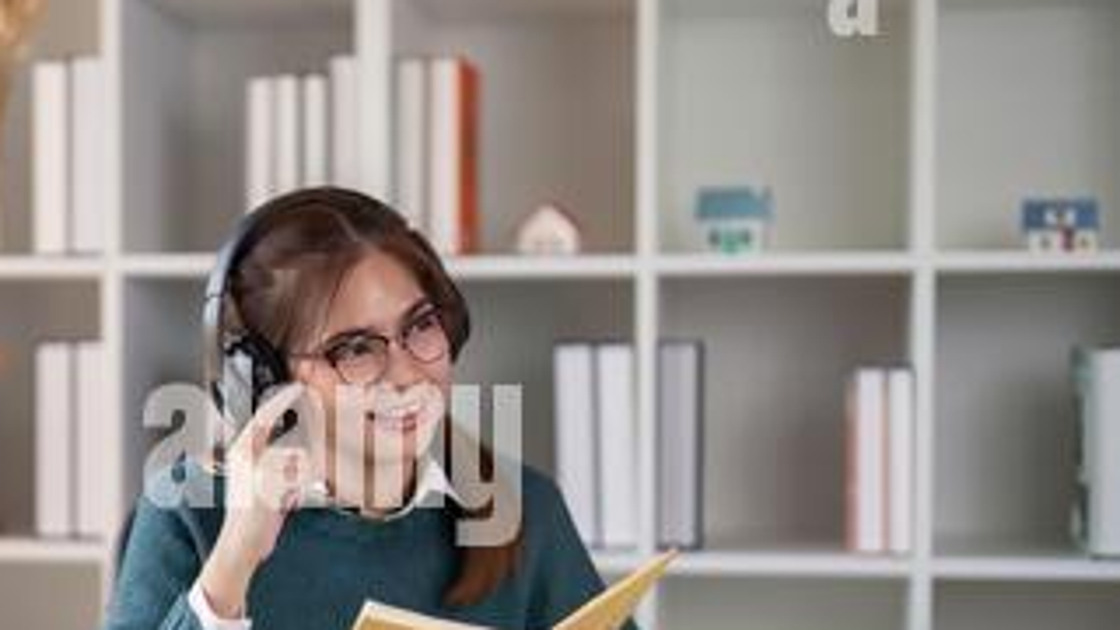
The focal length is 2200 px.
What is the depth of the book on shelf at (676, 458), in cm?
298.2
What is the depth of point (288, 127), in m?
3.068
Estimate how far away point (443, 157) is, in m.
3.025
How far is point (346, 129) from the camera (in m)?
3.031
